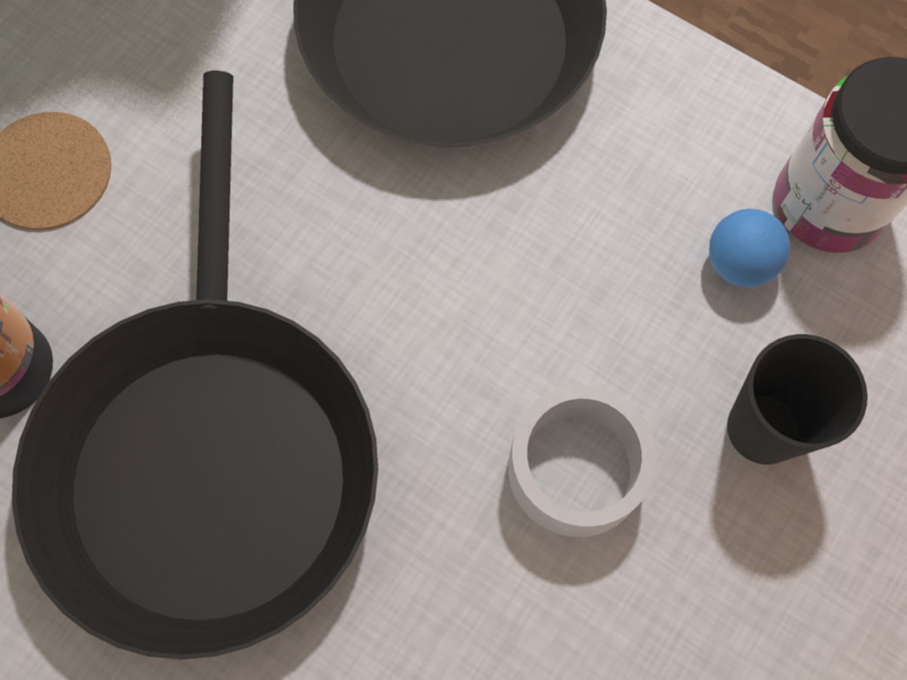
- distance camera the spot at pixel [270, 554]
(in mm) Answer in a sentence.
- The camera is separated from the spot at pixel [270, 554] by 740 millimeters.
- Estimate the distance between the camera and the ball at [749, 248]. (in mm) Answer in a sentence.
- The camera sees the ball at [749, 248] at a depth of 762 millimeters.
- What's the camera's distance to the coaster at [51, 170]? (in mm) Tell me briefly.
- The scene depth at the coaster at [51, 170] is 831 millimeters.
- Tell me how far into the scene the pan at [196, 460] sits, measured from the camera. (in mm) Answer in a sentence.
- Relative to the camera, the pan at [196, 460] sits at a depth of 760 millimeters.
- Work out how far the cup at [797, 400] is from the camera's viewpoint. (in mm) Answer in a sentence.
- The camera sees the cup at [797, 400] at a depth of 762 millimeters.
